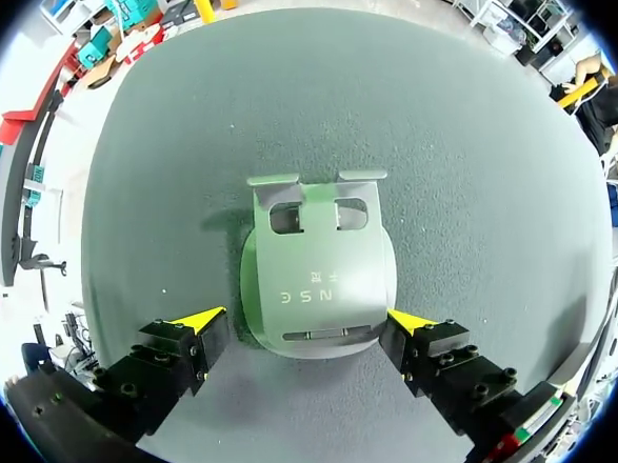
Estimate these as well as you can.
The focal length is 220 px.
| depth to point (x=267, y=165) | 5 inches. |
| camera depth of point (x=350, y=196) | 4 inches. |
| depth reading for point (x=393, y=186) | 5 inches. |
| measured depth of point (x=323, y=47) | 5 inches. |
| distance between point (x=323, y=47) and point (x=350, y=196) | 5 inches. |
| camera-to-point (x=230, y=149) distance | 5 inches. |
